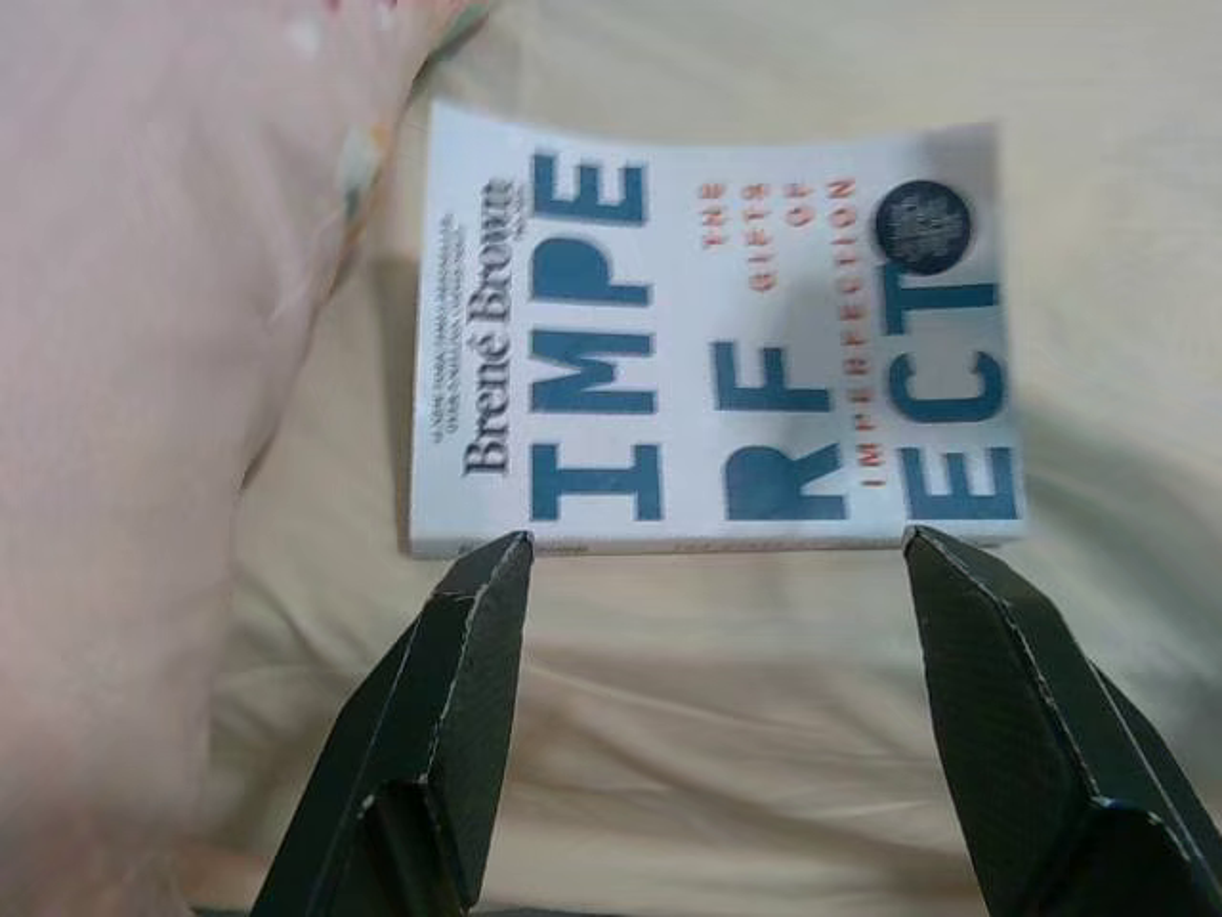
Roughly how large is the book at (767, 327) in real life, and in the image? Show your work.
Real size ≈ 18.9 cm
Edge pixels: (417, 327), (1005, 327)
Size in pixels = 1005 - 417 = 588 px
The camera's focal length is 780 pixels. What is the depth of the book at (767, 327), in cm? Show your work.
Distance = focal length · real size / size in pixels = 780 · 18.9 / 588 = 25.1 cm
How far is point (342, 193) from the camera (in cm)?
23.0
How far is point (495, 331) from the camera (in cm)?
23.5
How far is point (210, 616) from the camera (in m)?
0.158
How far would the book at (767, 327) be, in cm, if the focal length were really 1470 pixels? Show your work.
Distance = focal length · real size / size in pixels = 1470 · 18.9 / 588 = 47.2 cm
